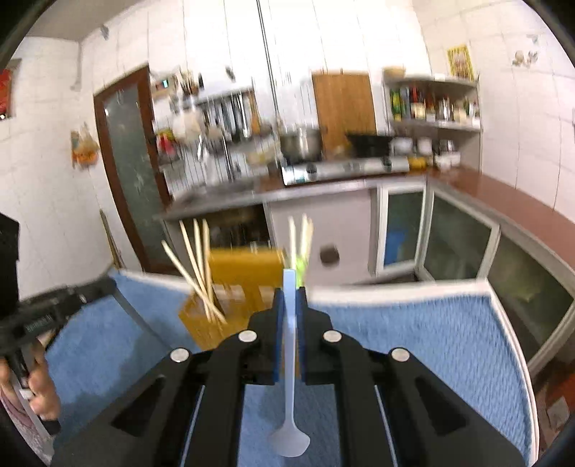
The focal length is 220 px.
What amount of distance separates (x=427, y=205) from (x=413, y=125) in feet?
2.52

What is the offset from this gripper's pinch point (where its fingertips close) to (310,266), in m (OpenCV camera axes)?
(0.135, 0.142, 1.192)

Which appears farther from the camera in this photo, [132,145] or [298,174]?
[132,145]

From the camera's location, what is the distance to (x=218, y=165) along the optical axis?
58.14 inches

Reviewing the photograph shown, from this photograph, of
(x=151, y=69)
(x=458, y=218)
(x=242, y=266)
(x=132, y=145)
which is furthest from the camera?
(x=132, y=145)

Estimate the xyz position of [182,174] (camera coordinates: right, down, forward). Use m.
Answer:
(-0.811, -0.474, 1.523)

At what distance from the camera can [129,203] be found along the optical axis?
1615 millimetres

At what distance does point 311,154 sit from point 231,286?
1007 millimetres

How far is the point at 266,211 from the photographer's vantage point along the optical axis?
1.09m

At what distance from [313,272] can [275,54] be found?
1.52m

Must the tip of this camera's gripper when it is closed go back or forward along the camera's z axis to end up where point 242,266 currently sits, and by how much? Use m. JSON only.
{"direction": "forward", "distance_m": 0.146}

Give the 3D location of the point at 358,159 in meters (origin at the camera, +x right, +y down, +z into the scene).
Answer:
(0.378, -0.416, 1.104)

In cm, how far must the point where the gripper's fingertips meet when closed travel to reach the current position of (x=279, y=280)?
14.8

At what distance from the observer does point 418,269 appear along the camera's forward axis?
1262 millimetres

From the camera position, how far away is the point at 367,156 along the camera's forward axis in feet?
3.82

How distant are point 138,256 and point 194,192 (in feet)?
3.68

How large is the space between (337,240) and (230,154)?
0.92 meters

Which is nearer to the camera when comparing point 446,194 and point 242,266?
point 242,266

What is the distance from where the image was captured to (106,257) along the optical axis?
1.63 meters

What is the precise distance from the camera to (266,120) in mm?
1375

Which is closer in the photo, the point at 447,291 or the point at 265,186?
the point at 447,291

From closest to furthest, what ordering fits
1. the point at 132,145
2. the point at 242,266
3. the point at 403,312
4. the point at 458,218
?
the point at 242,266
the point at 403,312
the point at 458,218
the point at 132,145

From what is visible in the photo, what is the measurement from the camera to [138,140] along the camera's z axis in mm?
1373

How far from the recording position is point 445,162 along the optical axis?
46.02 inches

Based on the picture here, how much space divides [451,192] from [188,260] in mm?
1519

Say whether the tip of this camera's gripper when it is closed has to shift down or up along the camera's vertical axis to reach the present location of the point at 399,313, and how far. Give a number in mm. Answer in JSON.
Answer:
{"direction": "down", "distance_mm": 98}

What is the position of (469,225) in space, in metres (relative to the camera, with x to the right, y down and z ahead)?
(0.831, -0.048, 0.759)
